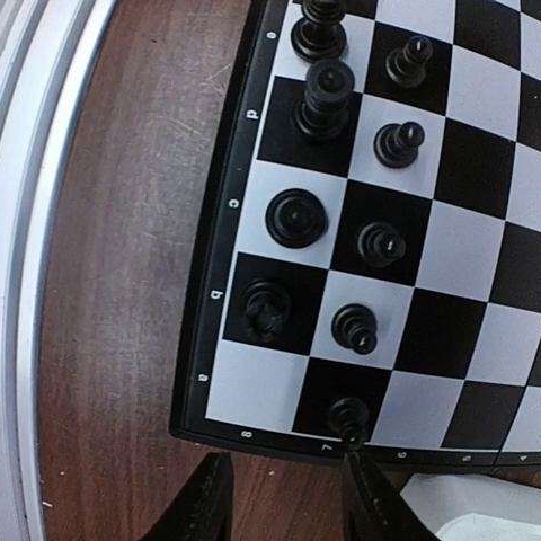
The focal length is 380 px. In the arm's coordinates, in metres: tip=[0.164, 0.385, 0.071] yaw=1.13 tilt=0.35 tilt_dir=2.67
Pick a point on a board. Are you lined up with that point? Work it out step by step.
Board: pixel (496, 369)
Spot straight below the gripper: (285, 408)
Gap right in the image ~ 0.085 m
Gap up in the image ~ 0.010 m
Image right, in the arm's axes = (cos(yaw), sin(yaw)) = (cos(1.13), sin(1.13)) = (0.427, 0.904)
Image up, in the arm's axes = (-sin(yaw), cos(yaw)) = (-0.904, 0.427)
Move = gap right * image right + gap up * image up = 0.085 * (0.427, 0.904) + 0.010 * (-0.904, 0.427) = (0.027, 0.081) m
Target = tip + move = (0.164, 0.385) + (0.027, 0.081) = (0.191, 0.466) m
Distance to move = sqrt(0.027**2 + 0.081**2) = 0.085 m
Lined up (within 0.02 m)? 0.085 >= 0.02, so no
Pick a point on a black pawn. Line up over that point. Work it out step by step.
Black pawn: pixel (406, 64)
Spot straight below the gripper: (285, 408)
Gap right in the image ~ 0.043 m
Gap up in the image ~ 0.121 m
Image right, in the arm's axes = (cos(yaw), sin(yaw)) = (cos(1.13), sin(1.13)) = (0.427, 0.904)
Image up, in the arm's axes = (-sin(yaw), cos(yaw)) = (-0.904, 0.427)
Move = gap right * image right + gap up * image up = 0.043 * (0.427, 0.904) + 0.121 * (-0.904, 0.427) = (-0.091, 0.091) m
Target = tip + move = (0.164, 0.385) + (-0.091, 0.091) = (0.073, 0.476) m
Distance to move = sqrt((-0.091)**2 + 0.091**2) = 0.129 m
Lined up to begin with (within 0.02 m)? 0.129 >= 0.02, so no
